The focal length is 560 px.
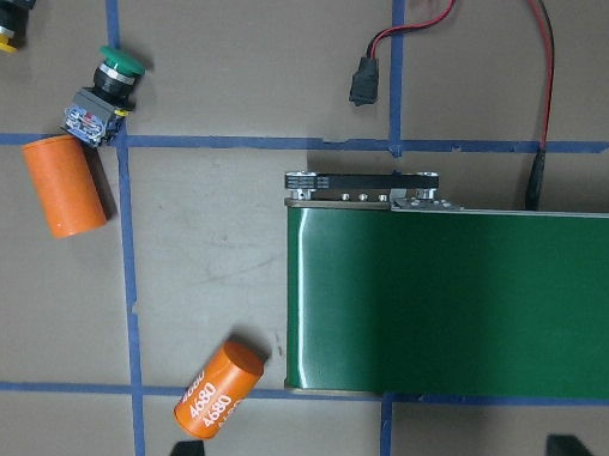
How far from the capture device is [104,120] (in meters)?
0.470

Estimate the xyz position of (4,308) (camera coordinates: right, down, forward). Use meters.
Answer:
(-0.283, 0.076, 0.533)

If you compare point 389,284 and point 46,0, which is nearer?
point 389,284

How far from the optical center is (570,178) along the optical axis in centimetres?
47.8

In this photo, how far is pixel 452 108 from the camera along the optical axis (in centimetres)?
47.4

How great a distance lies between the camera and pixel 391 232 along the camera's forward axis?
0.421 m

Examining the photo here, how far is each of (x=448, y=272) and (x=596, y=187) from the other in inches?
6.66

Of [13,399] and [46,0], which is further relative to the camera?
[13,399]

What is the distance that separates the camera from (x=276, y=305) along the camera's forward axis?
0.515 metres

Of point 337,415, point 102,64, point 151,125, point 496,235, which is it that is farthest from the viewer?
point 337,415

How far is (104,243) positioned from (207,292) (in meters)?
0.104

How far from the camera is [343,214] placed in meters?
0.422

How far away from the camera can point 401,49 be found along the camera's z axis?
0.470 m

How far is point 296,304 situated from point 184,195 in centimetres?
15.2

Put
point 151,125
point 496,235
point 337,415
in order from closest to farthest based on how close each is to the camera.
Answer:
1. point 496,235
2. point 151,125
3. point 337,415

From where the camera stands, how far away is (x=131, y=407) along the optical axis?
0.542 m

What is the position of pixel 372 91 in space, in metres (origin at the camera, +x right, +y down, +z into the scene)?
(0.056, -0.113, 0.464)

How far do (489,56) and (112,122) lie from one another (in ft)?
1.054

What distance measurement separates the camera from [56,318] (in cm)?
53.2

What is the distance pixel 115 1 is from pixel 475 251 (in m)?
0.362

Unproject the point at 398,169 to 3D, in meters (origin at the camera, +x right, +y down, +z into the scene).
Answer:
(0.082, -0.051, 0.486)

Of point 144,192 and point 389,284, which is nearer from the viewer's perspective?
point 389,284

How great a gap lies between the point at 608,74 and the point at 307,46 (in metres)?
0.254
